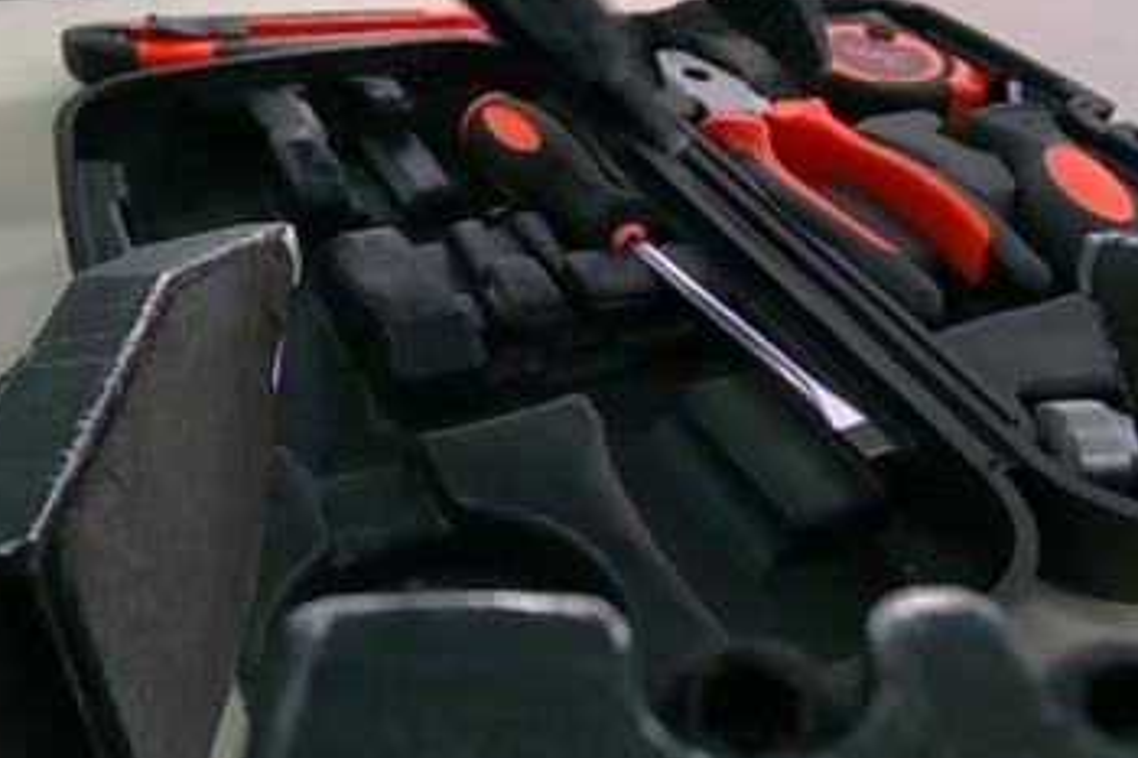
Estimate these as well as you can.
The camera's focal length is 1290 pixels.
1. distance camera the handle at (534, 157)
0.323 metres
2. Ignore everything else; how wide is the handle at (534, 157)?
0.023 metres
